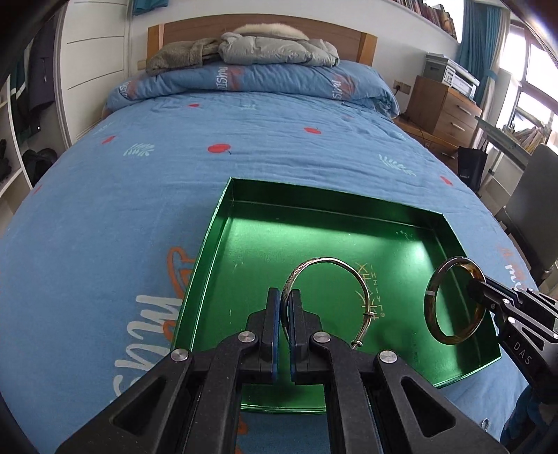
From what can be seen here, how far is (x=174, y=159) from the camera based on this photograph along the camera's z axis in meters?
0.318

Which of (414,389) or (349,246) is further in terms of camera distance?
(349,246)

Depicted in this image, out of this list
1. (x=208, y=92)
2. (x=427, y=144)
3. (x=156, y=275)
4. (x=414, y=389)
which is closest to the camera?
(x=414, y=389)

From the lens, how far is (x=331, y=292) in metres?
0.186

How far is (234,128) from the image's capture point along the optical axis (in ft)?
1.444

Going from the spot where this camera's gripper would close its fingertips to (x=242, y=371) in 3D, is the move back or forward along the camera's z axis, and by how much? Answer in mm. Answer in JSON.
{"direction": "back", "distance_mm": 70}

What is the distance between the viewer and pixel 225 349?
0.065 meters

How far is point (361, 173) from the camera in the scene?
0.361m

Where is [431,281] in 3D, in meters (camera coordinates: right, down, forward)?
(0.114, 0.033, 0.135)

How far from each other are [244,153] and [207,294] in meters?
0.264

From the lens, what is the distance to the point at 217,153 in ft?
1.117

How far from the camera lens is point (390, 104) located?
2.996ft

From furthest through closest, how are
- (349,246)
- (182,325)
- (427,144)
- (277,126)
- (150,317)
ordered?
(427,144) > (277,126) > (349,246) > (150,317) > (182,325)

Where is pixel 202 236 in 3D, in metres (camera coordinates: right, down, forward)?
(-0.084, -0.001, 0.213)

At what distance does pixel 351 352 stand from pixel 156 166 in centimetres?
36.9

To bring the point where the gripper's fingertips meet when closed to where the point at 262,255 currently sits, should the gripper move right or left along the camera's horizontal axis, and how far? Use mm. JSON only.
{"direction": "left", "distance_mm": 20}

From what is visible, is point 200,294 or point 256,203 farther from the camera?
point 256,203

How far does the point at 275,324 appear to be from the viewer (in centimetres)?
8.3

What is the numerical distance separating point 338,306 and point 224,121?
0.503 meters

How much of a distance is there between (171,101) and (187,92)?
0.609ft

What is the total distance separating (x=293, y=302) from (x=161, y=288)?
0.428 ft

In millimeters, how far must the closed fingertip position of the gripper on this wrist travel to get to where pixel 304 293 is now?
58

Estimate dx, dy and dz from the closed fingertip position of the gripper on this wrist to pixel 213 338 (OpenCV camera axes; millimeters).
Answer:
(-53, 41, 13)

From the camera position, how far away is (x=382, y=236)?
246 millimetres

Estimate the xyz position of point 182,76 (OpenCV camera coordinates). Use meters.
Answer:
(-0.463, -0.741, 0.700)

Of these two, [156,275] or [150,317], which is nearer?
[150,317]

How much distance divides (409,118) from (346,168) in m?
1.600
